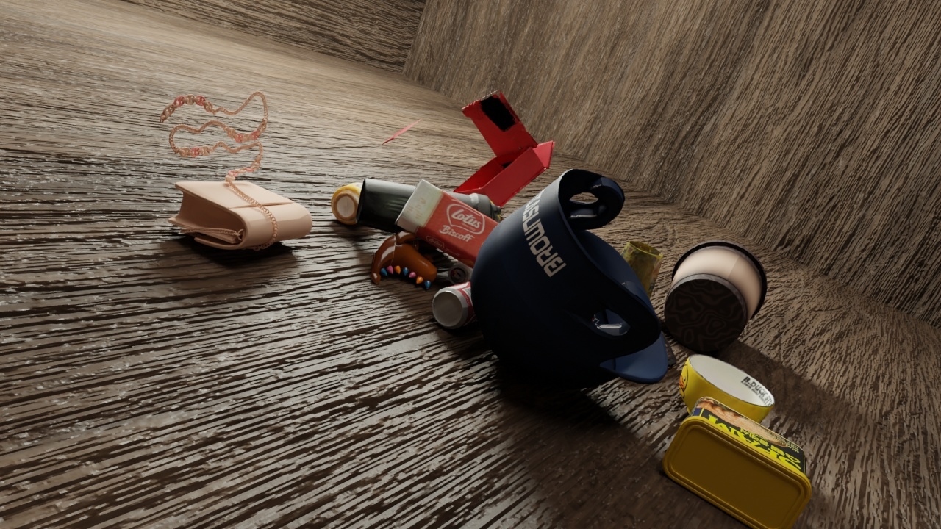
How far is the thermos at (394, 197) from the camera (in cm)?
103.4
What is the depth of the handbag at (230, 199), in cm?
82.0
